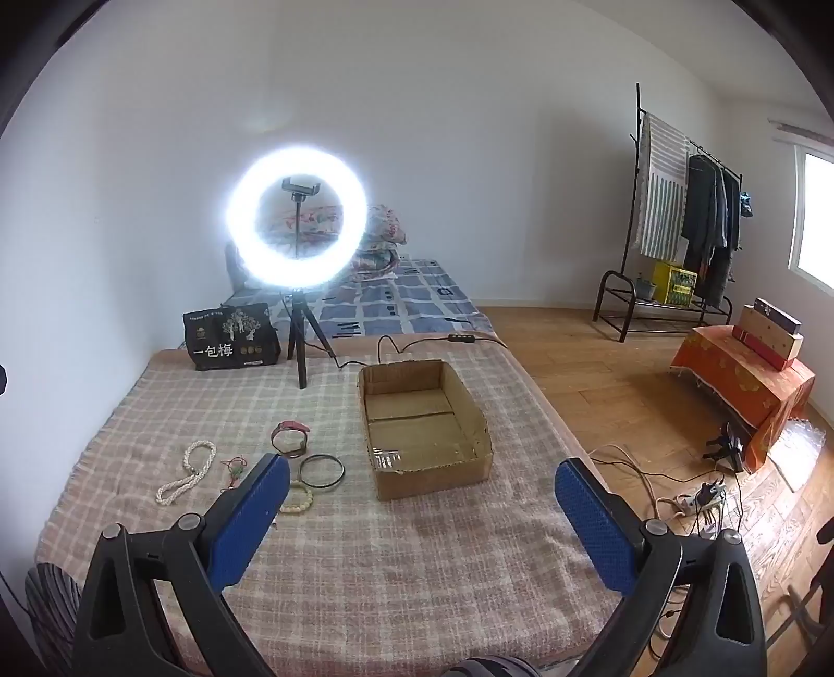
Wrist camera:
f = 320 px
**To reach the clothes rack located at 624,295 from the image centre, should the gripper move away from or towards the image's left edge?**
away from

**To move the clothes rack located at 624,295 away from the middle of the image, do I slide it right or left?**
right

